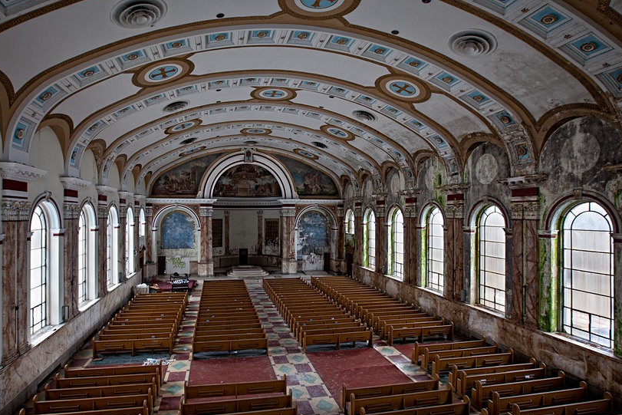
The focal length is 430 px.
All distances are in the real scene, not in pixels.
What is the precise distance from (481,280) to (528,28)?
1039cm

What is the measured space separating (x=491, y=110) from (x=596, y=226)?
15.0 ft

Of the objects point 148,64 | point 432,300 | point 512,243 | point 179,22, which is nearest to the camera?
point 179,22

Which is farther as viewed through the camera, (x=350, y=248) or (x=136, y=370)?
(x=350, y=248)

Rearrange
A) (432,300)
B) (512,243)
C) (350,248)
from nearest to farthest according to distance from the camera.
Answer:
(512,243) → (432,300) → (350,248)

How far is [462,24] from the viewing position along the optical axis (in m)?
10.1

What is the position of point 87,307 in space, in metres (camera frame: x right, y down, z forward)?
(-9.02, 4.04, 16.58)

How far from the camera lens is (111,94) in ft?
45.7

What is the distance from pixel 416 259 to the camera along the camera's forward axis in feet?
70.6

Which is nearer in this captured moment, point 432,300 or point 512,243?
point 512,243

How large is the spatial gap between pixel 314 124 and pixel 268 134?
510 cm

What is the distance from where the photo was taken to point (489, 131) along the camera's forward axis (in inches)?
611

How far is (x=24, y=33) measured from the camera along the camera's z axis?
28.1 ft

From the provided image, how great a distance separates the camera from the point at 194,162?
31763mm

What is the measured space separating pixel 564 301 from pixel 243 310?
40.0 ft

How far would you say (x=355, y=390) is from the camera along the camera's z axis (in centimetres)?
1028

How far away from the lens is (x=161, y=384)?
12.1 metres

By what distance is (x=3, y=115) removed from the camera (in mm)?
10381

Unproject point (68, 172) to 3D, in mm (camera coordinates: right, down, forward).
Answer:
(-8783, -1276, 14950)

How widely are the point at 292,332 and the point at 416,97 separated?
10490 millimetres

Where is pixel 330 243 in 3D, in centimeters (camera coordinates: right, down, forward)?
(153, 297, 3512)

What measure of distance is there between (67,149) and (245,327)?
921 cm

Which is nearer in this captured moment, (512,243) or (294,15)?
(294,15)
